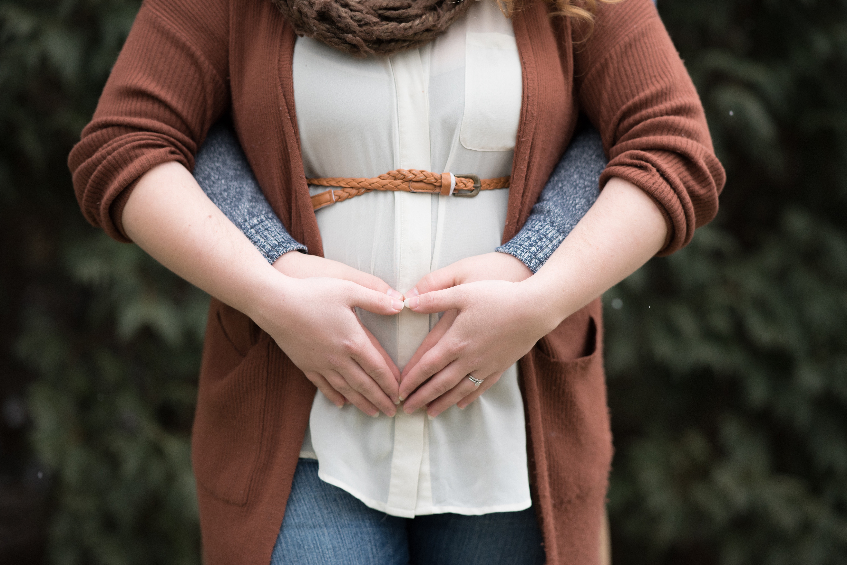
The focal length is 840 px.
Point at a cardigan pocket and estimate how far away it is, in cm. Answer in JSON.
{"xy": [230, 405], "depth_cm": 86.7}
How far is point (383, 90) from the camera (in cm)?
80.5
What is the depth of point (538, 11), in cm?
84.0
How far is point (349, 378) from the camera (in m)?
0.781
